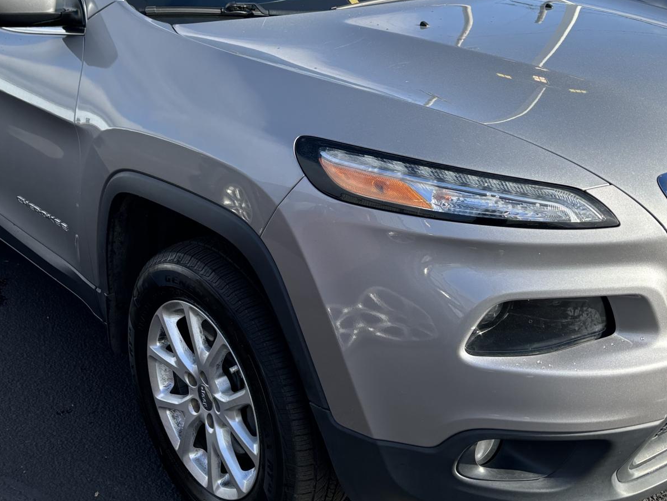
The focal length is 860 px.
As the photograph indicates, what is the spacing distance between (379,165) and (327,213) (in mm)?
144

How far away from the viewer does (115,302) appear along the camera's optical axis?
2521 millimetres

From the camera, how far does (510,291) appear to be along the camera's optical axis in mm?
1633

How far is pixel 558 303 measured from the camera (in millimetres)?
1704

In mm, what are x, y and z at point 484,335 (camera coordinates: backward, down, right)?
(-1680, 162, 291)

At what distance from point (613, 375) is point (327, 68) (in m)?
0.92

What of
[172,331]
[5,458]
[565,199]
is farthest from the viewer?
[5,458]

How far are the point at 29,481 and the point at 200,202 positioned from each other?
1.14m

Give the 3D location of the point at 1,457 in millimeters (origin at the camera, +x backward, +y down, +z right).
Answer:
(-2695, 632, -1017)

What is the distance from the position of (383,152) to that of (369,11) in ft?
3.03

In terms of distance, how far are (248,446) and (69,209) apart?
96cm

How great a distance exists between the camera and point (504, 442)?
1.80 meters

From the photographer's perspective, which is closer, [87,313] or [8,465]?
[8,465]

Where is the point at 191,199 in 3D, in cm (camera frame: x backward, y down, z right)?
(-202, -12, -33)

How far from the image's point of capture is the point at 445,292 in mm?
1644

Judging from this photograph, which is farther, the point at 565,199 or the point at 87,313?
the point at 87,313

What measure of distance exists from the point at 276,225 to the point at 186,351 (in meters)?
0.61

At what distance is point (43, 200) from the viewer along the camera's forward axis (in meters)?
2.77

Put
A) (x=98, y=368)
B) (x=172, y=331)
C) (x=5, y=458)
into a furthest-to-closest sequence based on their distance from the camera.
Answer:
(x=98, y=368)
(x=5, y=458)
(x=172, y=331)

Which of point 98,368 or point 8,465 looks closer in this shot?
point 8,465

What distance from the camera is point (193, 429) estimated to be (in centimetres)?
231

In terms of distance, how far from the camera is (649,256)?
1682 millimetres

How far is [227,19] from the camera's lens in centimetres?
239
